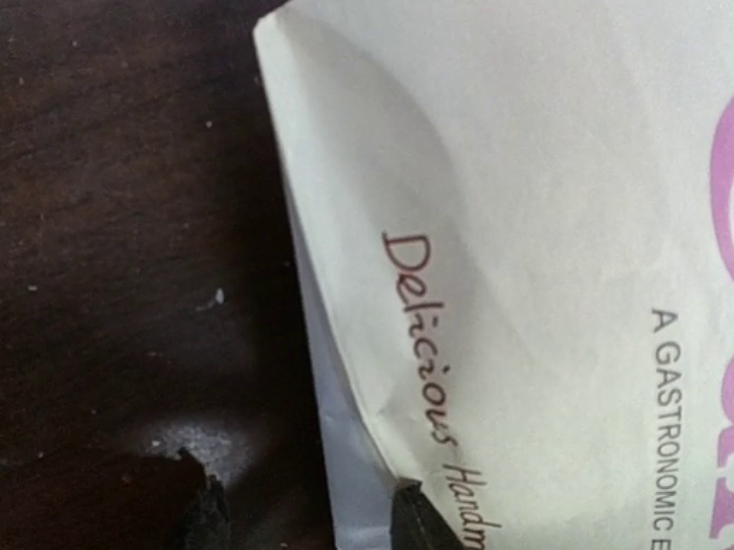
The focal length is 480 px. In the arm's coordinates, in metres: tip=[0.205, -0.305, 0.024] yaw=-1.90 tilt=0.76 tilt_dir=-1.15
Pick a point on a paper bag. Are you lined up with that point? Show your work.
Paper bag: pixel (509, 94)
Going straight down, the gripper lands at: (272, 486)
Error right in the image ≈ 0.004 m
Error up in the image ≈ 0.075 m
Image right, in the arm's axes = (cos(yaw), sin(yaw)) = (cos(-1.90), sin(-1.90)) = (-0.323, -0.946)
Image up, in the arm's axes = (-sin(yaw), cos(yaw)) = (0.946, -0.323)
Move = error right * image right + error up * image up = 0.004 * (-0.323, -0.946) + 0.075 * (0.946, -0.323) = (0.070, -0.028) m
Goal = tip + move = (0.205, -0.305) + (0.070, -0.028) = (0.275, -0.333) m
Length of the move = sqrt(0.070^2 + (-0.028)^2) = 0.075 m
Lined up (within 0.02 m)? 0.075 >= 0.02, so no
